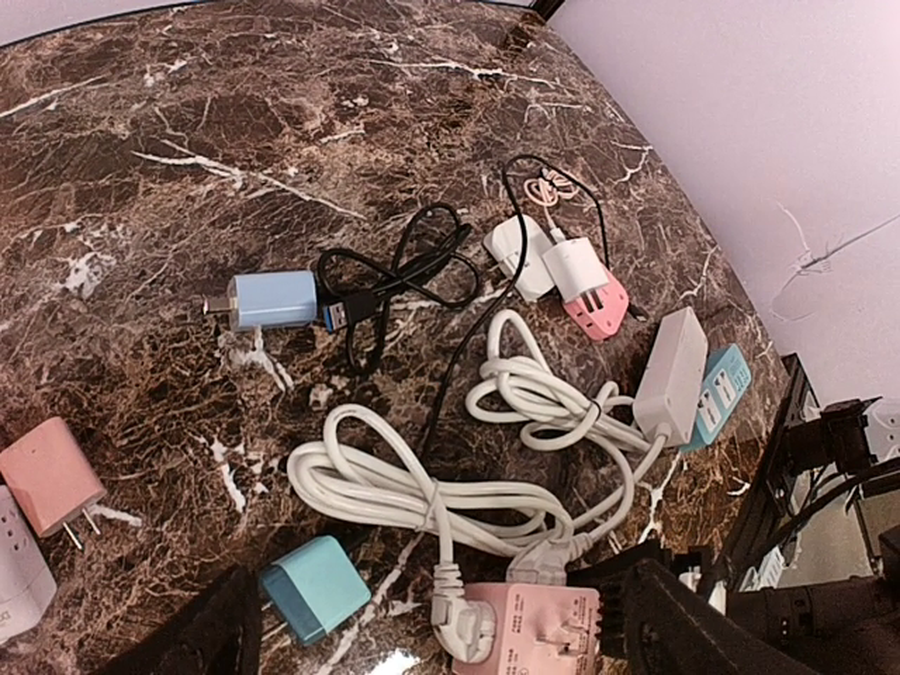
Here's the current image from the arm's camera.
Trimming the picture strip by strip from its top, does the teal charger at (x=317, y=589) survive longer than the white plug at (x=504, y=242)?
Yes

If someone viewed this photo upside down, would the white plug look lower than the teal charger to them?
Yes

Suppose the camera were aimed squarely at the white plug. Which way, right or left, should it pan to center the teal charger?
Left

